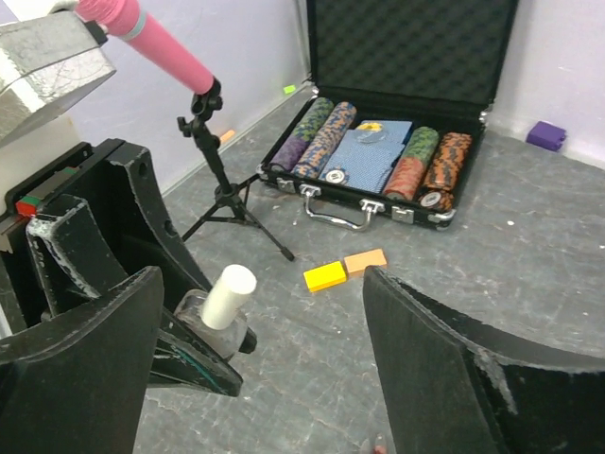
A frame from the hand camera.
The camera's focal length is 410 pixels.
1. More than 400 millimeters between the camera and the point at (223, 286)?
No
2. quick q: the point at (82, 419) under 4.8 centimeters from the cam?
No
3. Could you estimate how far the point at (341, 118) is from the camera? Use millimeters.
682 millimeters
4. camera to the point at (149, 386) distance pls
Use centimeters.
19.8 centimeters
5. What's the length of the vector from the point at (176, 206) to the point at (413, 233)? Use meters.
0.383 meters
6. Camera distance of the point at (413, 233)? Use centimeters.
56.6 centimeters
